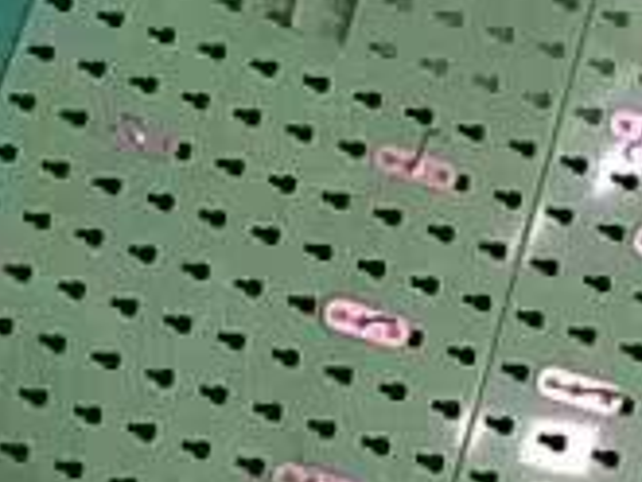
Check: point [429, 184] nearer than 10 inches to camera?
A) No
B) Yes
A) No
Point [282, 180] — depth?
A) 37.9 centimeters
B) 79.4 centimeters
B) 79.4 centimeters
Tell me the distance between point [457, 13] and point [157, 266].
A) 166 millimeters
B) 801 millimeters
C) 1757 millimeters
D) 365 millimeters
D) 365 millimeters
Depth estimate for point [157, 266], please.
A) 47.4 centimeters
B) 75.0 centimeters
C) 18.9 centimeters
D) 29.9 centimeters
B) 75.0 centimeters
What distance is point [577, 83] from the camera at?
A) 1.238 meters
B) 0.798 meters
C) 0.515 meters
B) 0.798 meters
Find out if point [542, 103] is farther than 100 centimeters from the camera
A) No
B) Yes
A) No
